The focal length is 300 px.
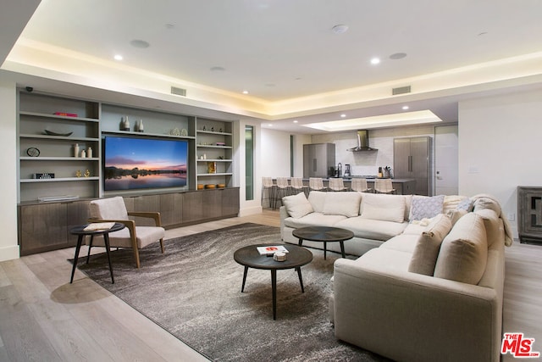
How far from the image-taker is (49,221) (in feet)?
14.7

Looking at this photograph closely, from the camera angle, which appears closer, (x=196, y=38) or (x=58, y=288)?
(x=58, y=288)

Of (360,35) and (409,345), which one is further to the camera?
(360,35)

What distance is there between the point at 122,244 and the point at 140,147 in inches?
108

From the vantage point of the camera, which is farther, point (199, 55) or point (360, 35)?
point (199, 55)

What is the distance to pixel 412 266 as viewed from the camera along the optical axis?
1942mm

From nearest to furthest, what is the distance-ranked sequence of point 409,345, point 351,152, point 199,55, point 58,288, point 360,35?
point 409,345
point 58,288
point 360,35
point 199,55
point 351,152

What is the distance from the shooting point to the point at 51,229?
4492 millimetres

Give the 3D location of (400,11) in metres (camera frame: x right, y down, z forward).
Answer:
(1.38, -1.81, 3.19)

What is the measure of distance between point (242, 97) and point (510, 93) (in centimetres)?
510

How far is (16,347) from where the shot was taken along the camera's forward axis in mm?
2100

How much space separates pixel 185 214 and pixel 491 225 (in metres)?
5.36

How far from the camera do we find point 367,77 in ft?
18.1

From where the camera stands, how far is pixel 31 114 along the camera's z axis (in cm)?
451

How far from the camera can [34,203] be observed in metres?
4.33

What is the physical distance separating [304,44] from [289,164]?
6.40m

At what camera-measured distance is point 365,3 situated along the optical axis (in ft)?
9.93

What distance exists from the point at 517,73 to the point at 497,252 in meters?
4.03

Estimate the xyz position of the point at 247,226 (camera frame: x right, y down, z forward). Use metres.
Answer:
(-0.48, 0.95, 6.19)

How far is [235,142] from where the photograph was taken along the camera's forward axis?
7625 millimetres

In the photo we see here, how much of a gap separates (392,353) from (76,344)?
2.16 meters

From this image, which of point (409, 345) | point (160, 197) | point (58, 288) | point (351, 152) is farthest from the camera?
point (351, 152)

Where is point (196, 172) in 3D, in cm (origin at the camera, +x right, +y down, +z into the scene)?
(-171, -19, 681)
